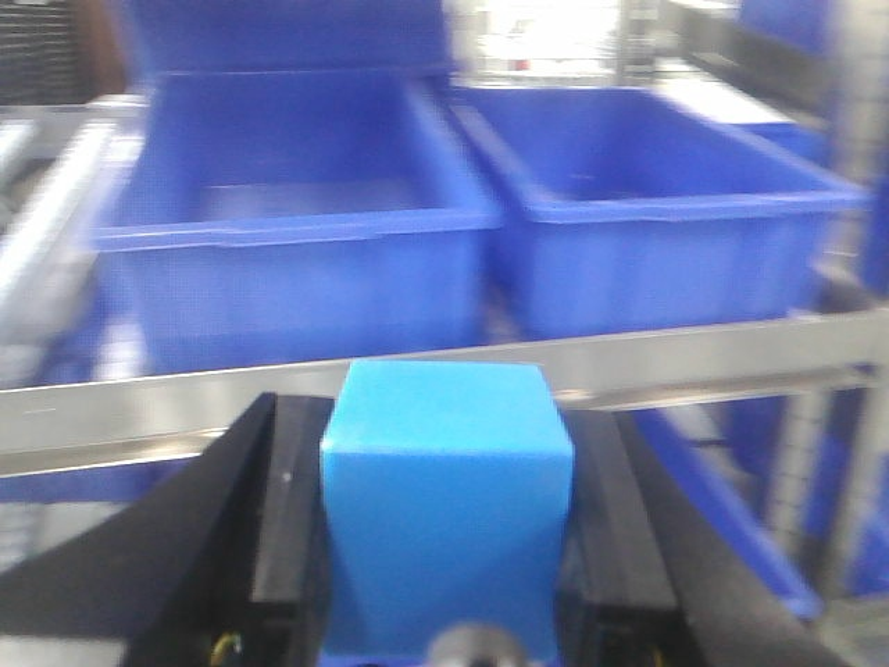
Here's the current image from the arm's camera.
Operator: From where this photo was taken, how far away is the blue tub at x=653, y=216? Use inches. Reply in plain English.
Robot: The blue tub at x=653, y=216 is at a depth of 26.6 in.
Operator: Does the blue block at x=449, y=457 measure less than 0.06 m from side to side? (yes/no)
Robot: Yes
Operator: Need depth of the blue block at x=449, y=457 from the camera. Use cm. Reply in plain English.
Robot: Looking through the camera, the blue block at x=449, y=457 is about 9.3 cm away.
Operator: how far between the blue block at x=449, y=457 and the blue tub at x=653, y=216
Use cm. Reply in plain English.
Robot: The blue tub at x=653, y=216 lies at a distance from the blue block at x=449, y=457 of about 63.1 cm.
